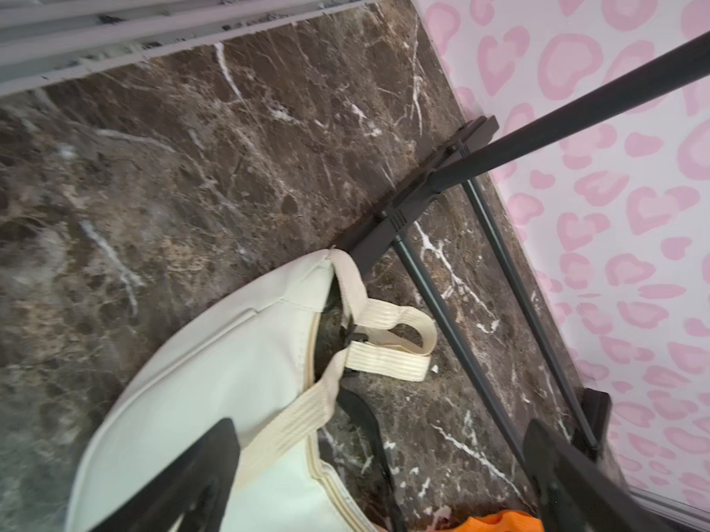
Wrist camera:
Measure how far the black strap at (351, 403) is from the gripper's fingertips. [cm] Roughly 19.7 cm.
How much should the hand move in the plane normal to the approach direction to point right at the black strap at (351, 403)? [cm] Move 2.6 cm left and 14.5 cm down.
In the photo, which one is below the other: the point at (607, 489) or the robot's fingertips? The point at (607, 489) appears below the robot's fingertips in the photo.
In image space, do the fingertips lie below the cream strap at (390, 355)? Yes.
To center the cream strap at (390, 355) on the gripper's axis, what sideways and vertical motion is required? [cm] Go 0.9 cm right and 10.3 cm down.
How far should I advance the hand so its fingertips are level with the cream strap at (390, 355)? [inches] 5.7 in more.
